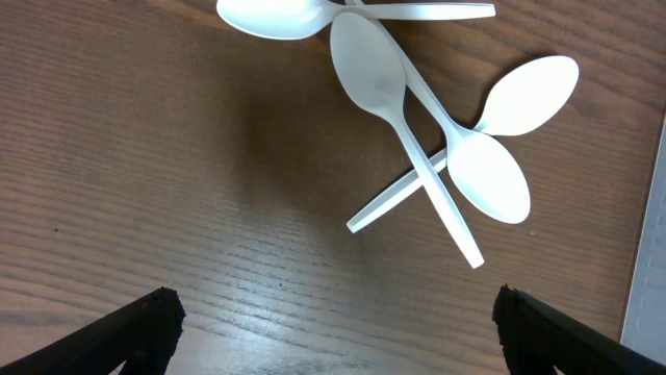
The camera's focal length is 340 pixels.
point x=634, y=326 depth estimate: 229 mm.
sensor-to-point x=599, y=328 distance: 227 mm.
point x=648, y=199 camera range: 228 mm.
